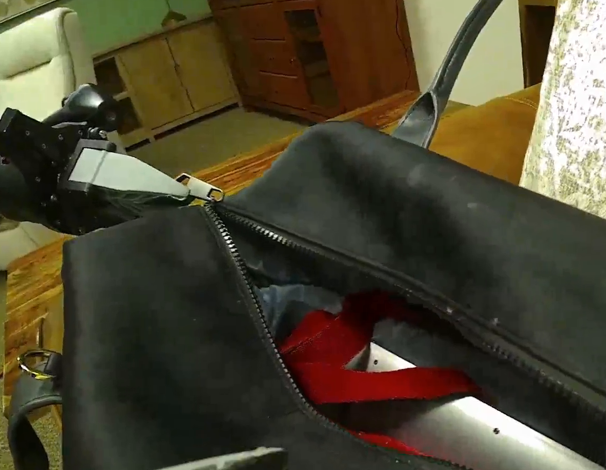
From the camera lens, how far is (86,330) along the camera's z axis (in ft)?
0.80

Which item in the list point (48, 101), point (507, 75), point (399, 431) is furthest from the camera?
point (48, 101)

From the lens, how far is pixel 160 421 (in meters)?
0.20

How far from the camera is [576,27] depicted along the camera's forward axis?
0.35 m

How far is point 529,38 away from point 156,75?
2.97 m

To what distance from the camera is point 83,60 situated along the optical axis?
2754 millimetres

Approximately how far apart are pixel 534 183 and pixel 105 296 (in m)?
0.31

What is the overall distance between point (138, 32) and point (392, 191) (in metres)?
4.49

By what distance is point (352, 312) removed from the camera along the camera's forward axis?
322 mm

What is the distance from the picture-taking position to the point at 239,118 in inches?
157.94

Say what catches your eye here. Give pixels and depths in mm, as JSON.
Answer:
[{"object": "red strap", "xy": [394, 381], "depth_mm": 279}]

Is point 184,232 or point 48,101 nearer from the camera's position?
point 184,232

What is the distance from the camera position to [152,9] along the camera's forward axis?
13.906 ft

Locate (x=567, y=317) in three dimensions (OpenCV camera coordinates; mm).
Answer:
(94, 28, 170)

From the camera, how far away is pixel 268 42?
10.845ft

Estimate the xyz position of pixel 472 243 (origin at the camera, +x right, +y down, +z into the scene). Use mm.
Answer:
(68, 2, 207)

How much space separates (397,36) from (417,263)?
104.08 inches

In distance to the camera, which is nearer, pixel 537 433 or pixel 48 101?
pixel 537 433
